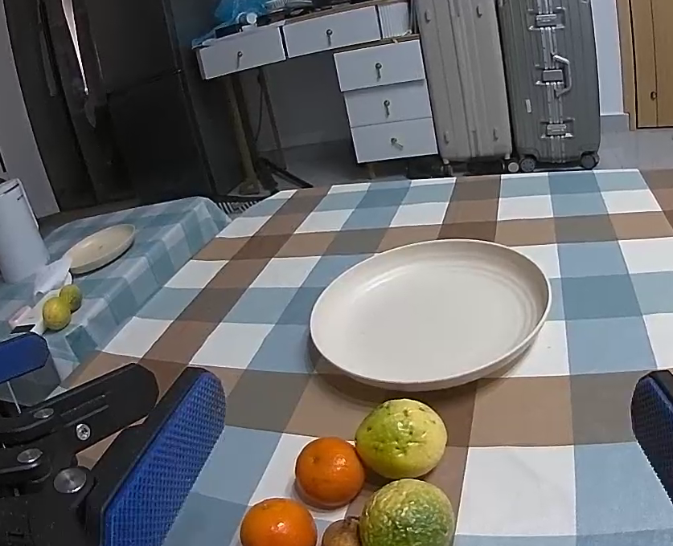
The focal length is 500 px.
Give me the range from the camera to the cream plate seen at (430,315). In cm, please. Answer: about 41.5 centimetres
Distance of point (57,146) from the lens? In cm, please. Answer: about 259.6 centimetres
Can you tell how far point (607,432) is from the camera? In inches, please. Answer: about 10.3 inches
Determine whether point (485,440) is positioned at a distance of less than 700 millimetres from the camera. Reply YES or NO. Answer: YES
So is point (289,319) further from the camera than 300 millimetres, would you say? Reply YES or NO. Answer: YES
